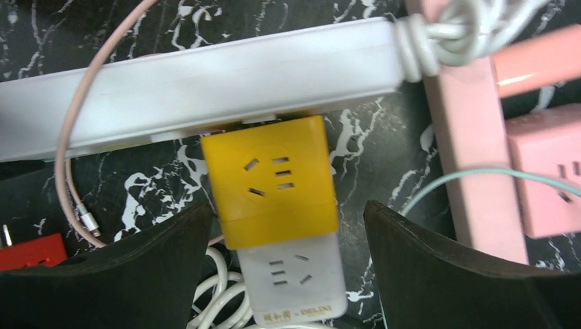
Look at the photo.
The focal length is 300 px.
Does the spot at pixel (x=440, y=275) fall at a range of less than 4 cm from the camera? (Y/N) N
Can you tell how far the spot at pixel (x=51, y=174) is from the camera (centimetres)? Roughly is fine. Its depth is about 24 cm.
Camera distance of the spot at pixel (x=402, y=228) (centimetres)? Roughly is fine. 10 cm.
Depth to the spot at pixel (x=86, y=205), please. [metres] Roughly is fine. 0.24 m from the camera.
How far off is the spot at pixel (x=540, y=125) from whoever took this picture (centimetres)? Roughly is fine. Around 16 cm.
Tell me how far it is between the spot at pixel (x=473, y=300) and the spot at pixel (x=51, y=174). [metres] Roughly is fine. Looks like 0.30 m.
